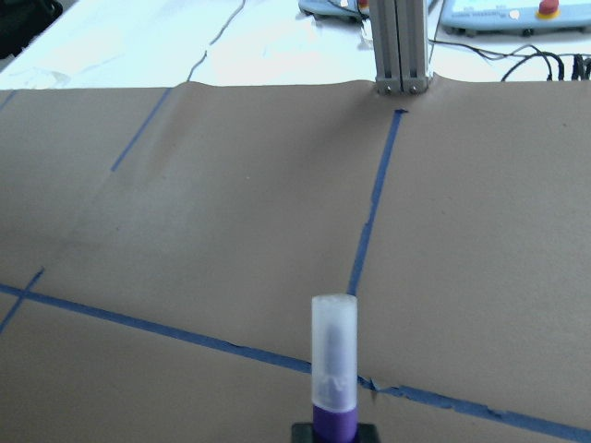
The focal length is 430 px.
Operator: In terms of depth, which comes first from the camera: the spot at [413, 31] or the spot at [138, 161]?
Robot: The spot at [413, 31] is the nearer one.
Operator: If you measured from the camera, would the spot at [468, 20] or the spot at [90, 194] be closer?
Robot: I'd say the spot at [90, 194].
Operator: Which lies at a shorter distance from the camera: the spot at [374, 38] or the spot at [535, 70]?
Robot: The spot at [374, 38].
Operator: Tell me the distance from the camera to the spot at [504, 70].
Robot: The camera is 0.619 meters from the spot at [504, 70].
Operator: Estimate the real-world distance between the spot at [535, 70] and the spot at [90, 194].
Robot: It's about 0.629 meters.
